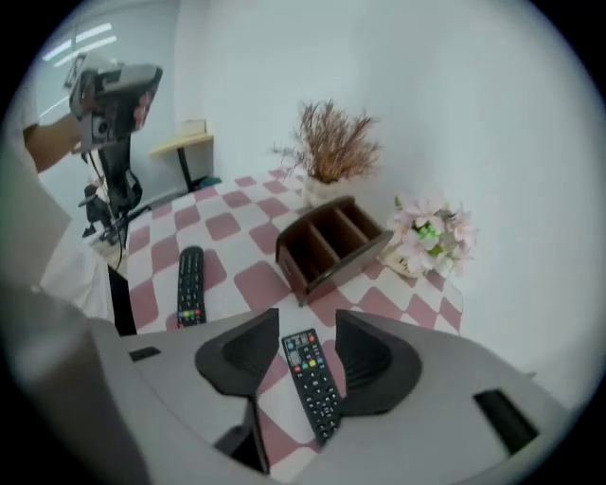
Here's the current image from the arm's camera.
[request] Tell me whether pixel [355, 224] is closer to the camera than pixel [177, 176]. Return a boolean.
[reply] true
[request] Where in the image do you see any holder, and how far from the camera (in inches)? It may not be in the frame, in which case answer "none".
[reply] [342, 270], 7.3 inches
[request] Guess how far pixel [173, 242] is from the lens.
[reply] I'd say 10.0 inches.
